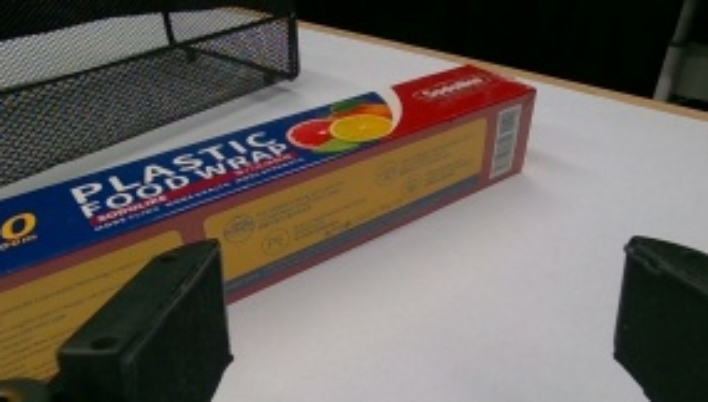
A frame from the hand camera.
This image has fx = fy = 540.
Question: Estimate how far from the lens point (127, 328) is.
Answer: 2.7 inches

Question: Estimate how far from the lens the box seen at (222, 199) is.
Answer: 8.3 inches

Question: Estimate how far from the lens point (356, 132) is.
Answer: 10.0 inches

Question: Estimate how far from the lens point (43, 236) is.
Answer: 7.4 inches

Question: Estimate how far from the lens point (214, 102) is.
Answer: 15.7 inches

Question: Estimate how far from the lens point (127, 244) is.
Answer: 7.6 inches

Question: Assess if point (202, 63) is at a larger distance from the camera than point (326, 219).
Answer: Yes

